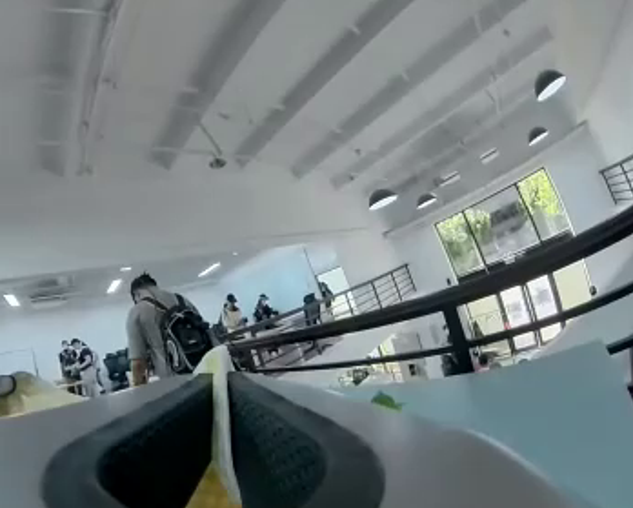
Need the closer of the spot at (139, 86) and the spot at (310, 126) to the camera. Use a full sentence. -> Of the spot at (139, 86) and the spot at (310, 126), nearest the camera position is the spot at (139, 86).
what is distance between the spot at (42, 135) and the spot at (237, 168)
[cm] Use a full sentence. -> As the crow flies, the spot at (42, 135) to the spot at (237, 168) is 324 centimetres.
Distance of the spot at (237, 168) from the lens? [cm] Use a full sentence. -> Seen from the camera, the spot at (237, 168) lies at a depth of 469 centimetres.
